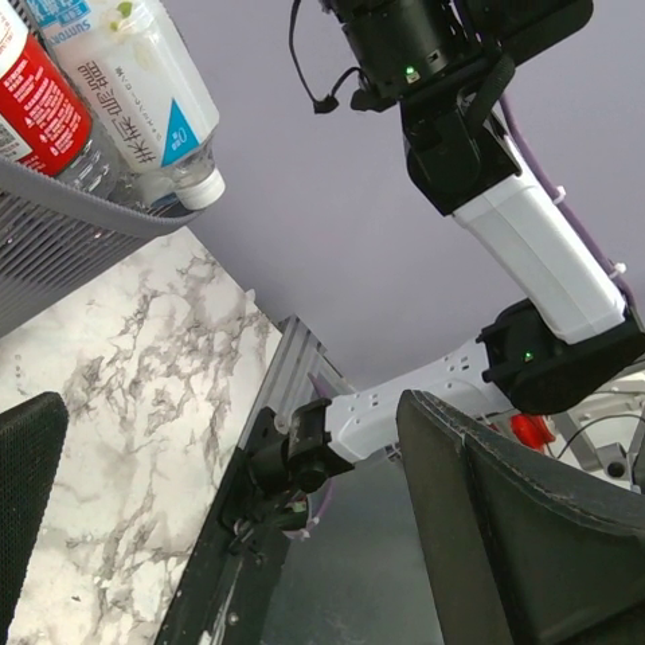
- If the arm jogs its gripper a bit to the left in the camera image, does that move it away from or toward the bottle near (112,39)?
A. toward
B. away from
- A. toward
- If the camera were rotated 180 degrees about its viewing axis, would the bottle near (112,39) appear to the left of the gripper?
A. no
B. yes
- A. no
